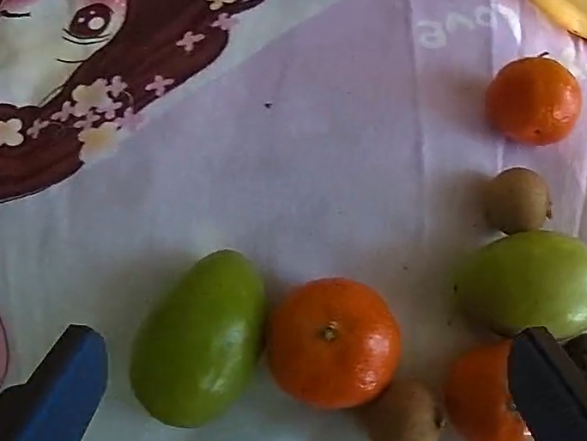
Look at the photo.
After rotating this photo by 180 degrees, is the small brown fruit near <403, 420> to the right or left of the green fruit near <194, 358>?
Answer: Left
Which side of the small brown fruit near <403, 420> would I tap, right or left as seen in the image, to move it closer to the green fruit near <194, 358>?
Answer: Right
